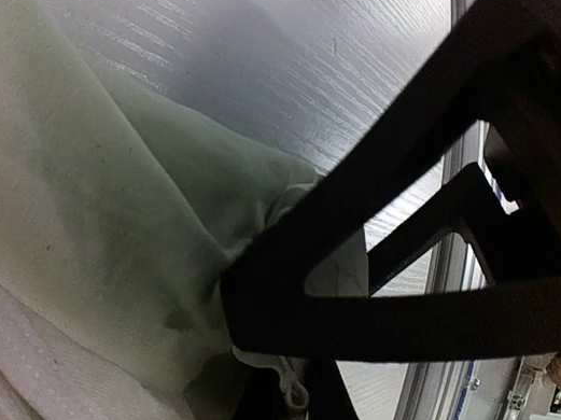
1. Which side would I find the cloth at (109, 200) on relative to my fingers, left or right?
With the gripper as reference, the cloth at (109, 200) sits to the left.
